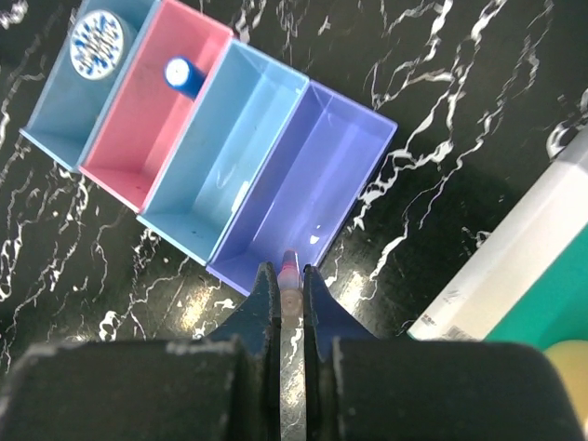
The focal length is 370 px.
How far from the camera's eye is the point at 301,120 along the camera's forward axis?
30.0 cm

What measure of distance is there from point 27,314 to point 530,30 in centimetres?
60.2

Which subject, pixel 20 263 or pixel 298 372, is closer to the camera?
pixel 298 372

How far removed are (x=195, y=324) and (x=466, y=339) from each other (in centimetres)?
26.1

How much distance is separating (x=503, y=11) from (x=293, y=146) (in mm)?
209

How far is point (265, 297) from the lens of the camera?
4.19 inches

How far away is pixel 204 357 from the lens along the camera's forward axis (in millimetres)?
40

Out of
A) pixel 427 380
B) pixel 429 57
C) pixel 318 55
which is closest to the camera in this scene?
pixel 427 380

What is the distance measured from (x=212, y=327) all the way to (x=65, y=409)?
0.36m

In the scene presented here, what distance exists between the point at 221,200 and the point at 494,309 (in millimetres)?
266

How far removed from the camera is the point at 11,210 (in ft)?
1.45

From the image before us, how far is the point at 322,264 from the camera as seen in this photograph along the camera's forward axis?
1.134 feet

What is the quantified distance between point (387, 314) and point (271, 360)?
0.27 meters

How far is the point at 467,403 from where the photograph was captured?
3.0 cm

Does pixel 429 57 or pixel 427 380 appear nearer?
pixel 427 380

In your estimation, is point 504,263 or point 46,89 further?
point 46,89

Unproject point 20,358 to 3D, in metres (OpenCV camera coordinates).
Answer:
(-0.025, 0.013, 0.033)

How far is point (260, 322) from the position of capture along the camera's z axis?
8.7 cm

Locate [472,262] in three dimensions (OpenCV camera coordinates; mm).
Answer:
(152, 36, 308)

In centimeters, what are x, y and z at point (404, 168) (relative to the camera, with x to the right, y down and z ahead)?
(9.9, -4.6, 32.5)

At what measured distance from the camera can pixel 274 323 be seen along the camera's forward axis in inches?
3.66

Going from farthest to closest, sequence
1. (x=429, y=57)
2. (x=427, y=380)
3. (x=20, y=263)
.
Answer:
(x=20, y=263)
(x=429, y=57)
(x=427, y=380)

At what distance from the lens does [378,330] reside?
33.3cm
